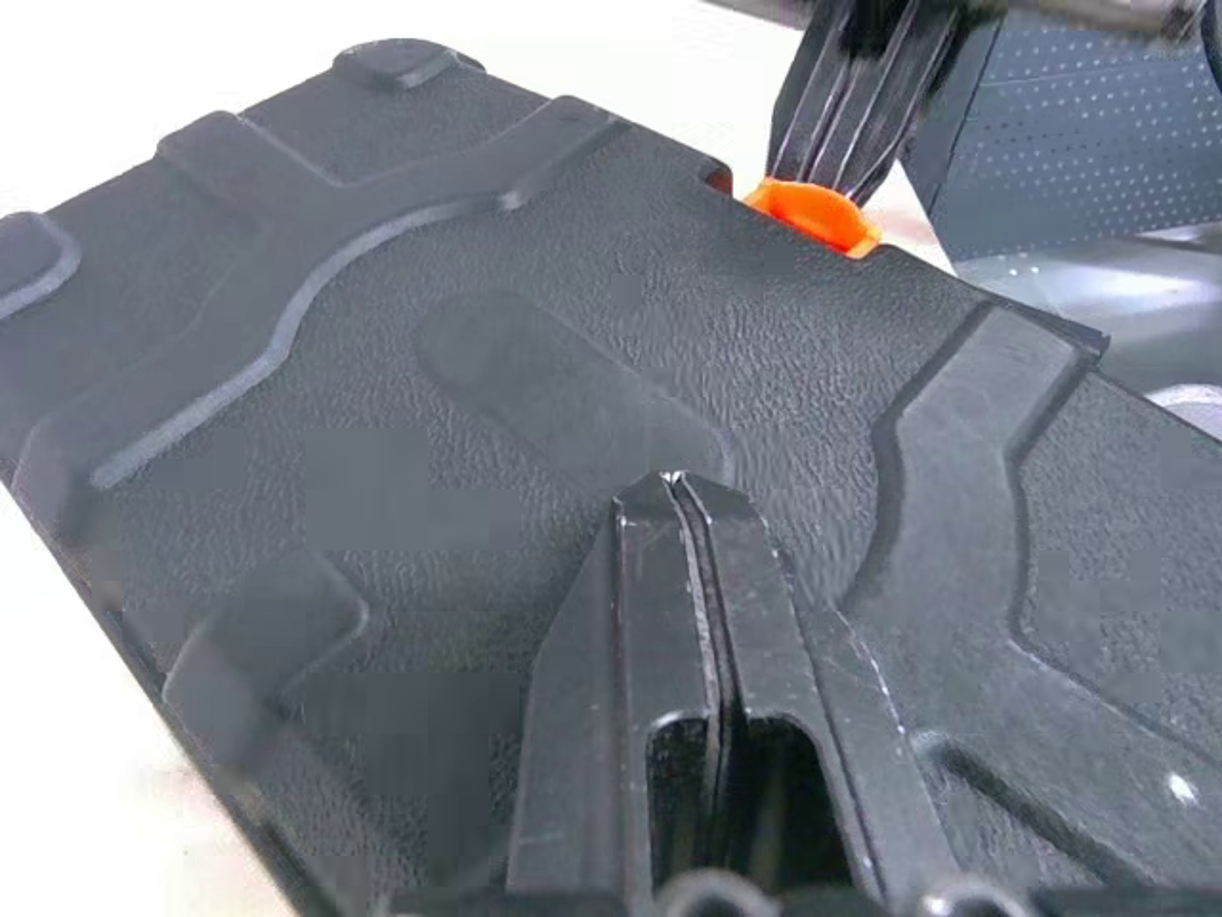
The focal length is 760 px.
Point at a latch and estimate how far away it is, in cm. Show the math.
Location: (814, 209)
Opposite edges: (760, 182), (878, 244)
Span in pixels = sqrt((878 - 760)^2 + (244 - 182)^2) = 133 px
Actual span: about 3.1 cm
Distance = focal length * actual span / span in pixels = 760 * 3.1 / 133 = 17.7 cm
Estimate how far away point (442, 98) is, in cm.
21.0
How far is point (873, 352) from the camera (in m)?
0.139
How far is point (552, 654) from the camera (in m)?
0.071
